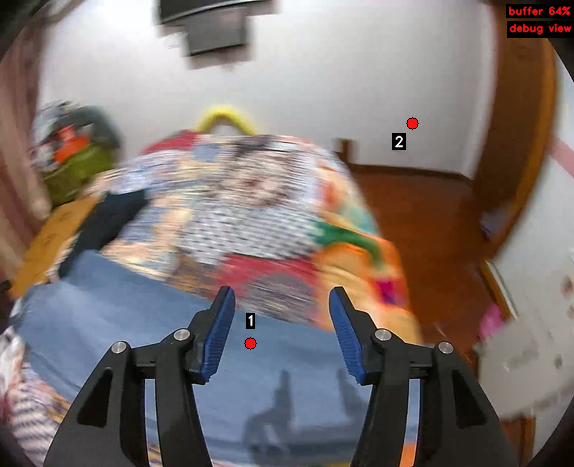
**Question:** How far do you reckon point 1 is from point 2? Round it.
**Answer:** 179 centimetres

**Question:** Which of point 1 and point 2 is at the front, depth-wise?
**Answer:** point 1

